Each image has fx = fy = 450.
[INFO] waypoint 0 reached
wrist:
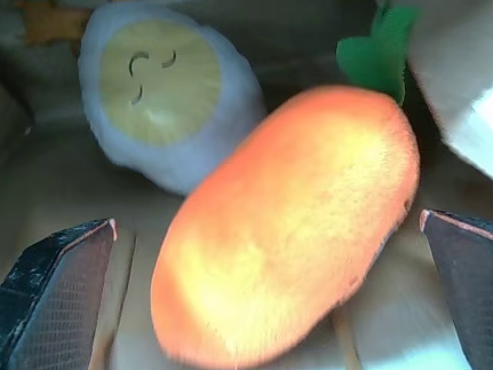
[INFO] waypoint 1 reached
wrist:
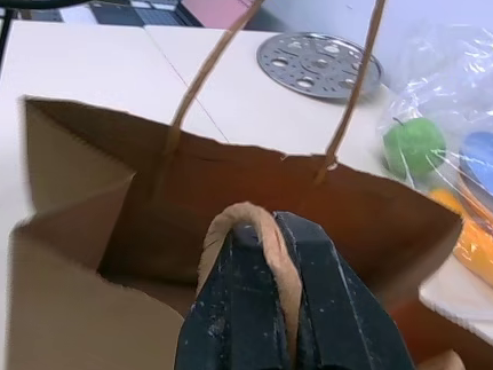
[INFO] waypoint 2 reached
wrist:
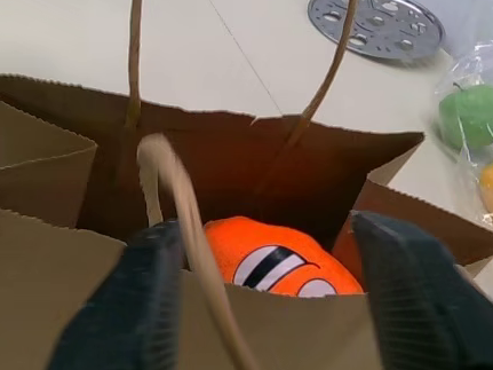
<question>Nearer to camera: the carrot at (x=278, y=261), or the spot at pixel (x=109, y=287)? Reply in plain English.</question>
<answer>The spot at pixel (x=109, y=287) is nearer the lens.</answer>
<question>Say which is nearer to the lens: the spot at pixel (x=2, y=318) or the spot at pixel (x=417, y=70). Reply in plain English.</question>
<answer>The spot at pixel (x=2, y=318) is closest.</answer>
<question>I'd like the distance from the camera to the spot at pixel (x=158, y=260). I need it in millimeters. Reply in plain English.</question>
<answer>I'd say 78mm.</answer>
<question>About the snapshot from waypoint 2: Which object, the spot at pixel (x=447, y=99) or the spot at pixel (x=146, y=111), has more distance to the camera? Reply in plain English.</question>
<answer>My answer is the spot at pixel (x=447, y=99).</answer>
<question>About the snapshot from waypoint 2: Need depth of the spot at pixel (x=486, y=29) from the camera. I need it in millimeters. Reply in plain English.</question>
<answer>I'd say 528mm.</answer>
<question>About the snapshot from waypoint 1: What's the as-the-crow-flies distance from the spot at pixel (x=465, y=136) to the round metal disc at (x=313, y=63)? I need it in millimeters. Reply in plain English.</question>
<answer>The distance is about 275mm.</answer>
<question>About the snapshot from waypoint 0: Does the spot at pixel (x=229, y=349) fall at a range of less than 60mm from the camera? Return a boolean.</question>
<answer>false</answer>
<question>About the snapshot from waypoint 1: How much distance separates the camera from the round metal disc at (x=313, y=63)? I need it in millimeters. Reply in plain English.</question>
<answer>733mm from the camera.</answer>
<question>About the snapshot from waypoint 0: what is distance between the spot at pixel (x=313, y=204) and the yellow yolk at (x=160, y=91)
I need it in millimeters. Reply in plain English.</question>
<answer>About 78mm, straight-line.</answer>
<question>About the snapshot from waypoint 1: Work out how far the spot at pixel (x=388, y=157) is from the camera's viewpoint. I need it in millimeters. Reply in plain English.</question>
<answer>I'd estimate 557mm.</answer>
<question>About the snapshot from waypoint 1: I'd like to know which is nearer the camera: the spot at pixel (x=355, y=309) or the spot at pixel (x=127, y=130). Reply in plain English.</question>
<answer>Going with the spot at pixel (x=355, y=309).</answer>
